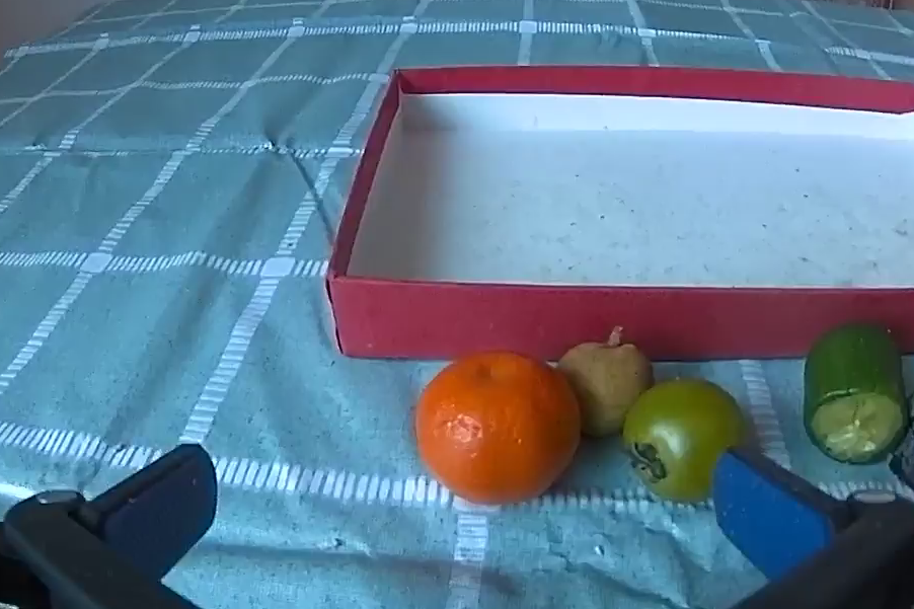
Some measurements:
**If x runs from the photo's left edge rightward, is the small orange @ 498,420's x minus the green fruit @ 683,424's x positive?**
no

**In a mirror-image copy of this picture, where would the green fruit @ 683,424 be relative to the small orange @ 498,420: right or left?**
left

